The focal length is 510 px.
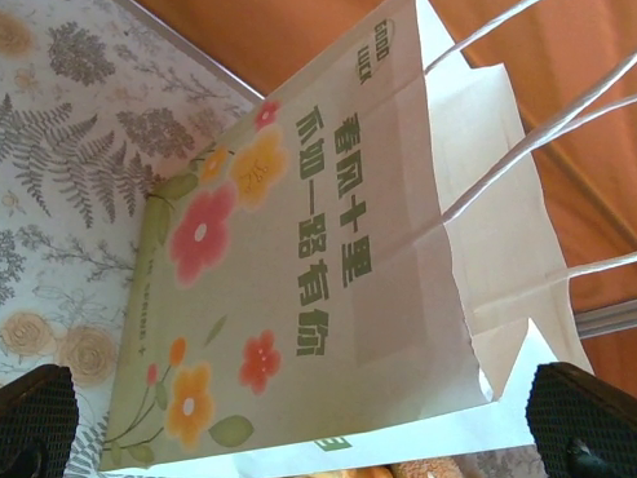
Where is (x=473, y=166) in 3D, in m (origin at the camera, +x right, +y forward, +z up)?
(0.092, 0.304, 0.044)

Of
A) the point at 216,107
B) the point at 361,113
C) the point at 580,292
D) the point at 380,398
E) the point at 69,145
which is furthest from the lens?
the point at 580,292

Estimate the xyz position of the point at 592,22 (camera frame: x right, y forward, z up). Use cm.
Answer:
(27.5, 50.6, 21.8)

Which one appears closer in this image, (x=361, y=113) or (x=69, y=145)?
(x=361, y=113)

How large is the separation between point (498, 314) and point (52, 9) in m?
0.414

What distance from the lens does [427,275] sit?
0.174m

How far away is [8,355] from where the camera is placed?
0.969ft

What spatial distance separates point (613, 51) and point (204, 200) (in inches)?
18.42

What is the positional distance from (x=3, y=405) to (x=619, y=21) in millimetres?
603

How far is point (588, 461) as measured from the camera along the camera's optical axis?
86 mm

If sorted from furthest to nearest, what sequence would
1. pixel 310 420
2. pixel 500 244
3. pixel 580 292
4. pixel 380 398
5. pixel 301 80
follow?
pixel 580 292, pixel 301 80, pixel 500 244, pixel 310 420, pixel 380 398

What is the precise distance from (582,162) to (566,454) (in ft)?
2.189

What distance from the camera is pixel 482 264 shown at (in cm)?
27.2

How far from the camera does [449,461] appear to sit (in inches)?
18.91

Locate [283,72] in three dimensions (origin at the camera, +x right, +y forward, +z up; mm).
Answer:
(-40, 571, 191)

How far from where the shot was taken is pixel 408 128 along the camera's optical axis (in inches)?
8.20

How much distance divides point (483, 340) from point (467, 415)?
0.049m

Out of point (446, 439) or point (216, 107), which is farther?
point (216, 107)

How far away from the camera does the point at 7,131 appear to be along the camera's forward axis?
1.116 ft

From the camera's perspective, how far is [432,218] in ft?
0.588

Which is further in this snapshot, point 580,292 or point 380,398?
point 580,292

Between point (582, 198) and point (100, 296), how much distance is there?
654 millimetres

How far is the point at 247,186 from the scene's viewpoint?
0.973ft
